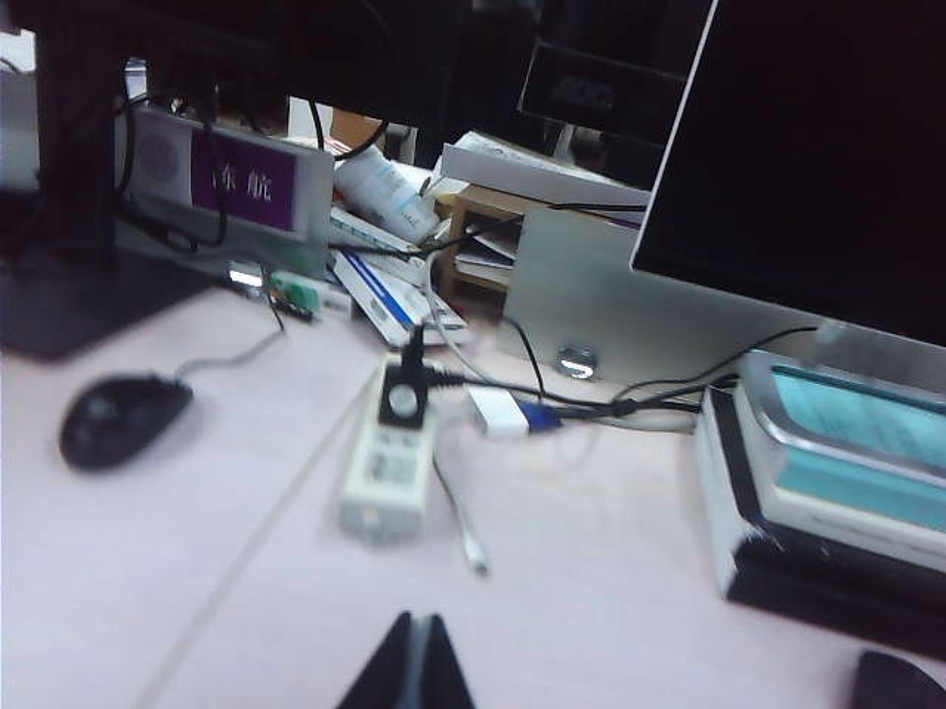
Query: Which would survive longer if the image were gradually cropped from the left: the power strip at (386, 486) or the black mouse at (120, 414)?
Result: the power strip
Query: Which side of the black mouse, left or right, should a spoon go if it must sit between the black mouse and the power strip in the picture?
Result: right
